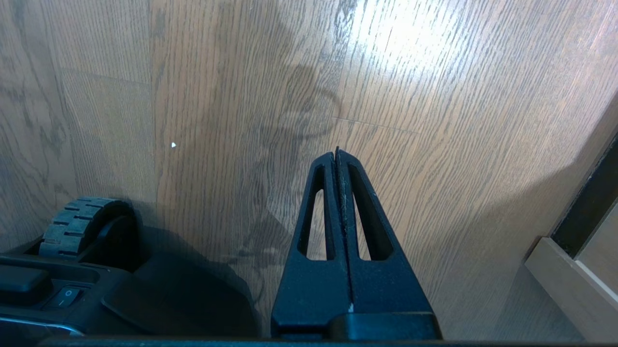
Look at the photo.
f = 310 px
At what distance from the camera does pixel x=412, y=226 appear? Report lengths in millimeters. Around 494mm
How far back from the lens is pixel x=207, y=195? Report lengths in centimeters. Around 49.5cm
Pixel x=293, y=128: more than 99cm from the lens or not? No
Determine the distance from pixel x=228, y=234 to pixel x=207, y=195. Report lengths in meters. Around 0.078m
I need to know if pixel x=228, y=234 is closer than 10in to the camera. No
